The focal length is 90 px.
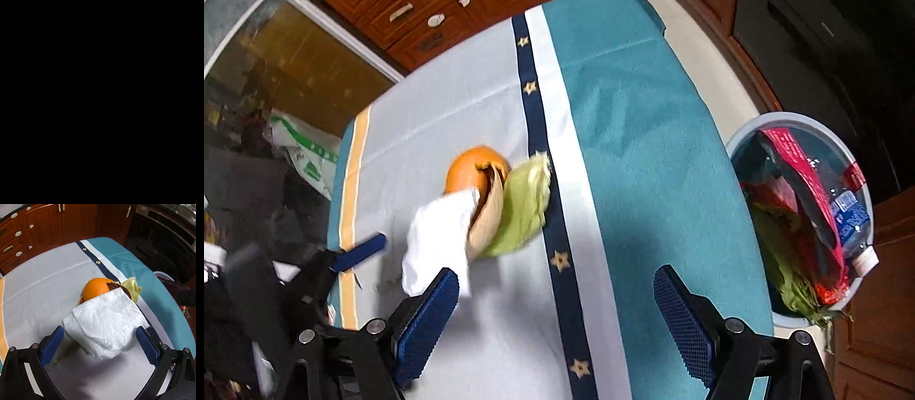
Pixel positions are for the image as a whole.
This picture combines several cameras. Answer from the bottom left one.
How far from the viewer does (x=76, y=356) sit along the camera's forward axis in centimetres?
14.3

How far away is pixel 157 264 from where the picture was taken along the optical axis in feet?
1.782

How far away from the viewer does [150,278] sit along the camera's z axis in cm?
24.7

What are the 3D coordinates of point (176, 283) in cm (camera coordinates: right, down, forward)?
(27.1, -6.4, 23.2)

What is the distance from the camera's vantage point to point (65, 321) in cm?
14.4

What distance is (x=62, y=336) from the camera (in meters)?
0.109

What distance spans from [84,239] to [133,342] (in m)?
1.243

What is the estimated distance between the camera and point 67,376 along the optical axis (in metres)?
0.122

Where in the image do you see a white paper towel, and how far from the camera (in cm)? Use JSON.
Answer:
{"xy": [106, 323], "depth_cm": 12.2}

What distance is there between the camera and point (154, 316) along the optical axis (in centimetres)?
19.3

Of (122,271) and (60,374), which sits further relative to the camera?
(122,271)

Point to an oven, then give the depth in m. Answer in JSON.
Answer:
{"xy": [162, 241], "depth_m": 0.399}

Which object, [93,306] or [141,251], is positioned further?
[141,251]

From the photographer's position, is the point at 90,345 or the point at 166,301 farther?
the point at 166,301

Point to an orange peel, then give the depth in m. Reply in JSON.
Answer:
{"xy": [96, 290], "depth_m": 0.160}

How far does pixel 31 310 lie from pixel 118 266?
258mm

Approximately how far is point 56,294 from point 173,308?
32.1cm

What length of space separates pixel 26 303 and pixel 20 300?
2.5cm

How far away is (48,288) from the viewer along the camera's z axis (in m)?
0.200

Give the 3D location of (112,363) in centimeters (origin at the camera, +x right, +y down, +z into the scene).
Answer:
(2.6, 11.3, 14.3)

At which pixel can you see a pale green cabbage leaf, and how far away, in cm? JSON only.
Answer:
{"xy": [132, 288], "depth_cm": 17.4}
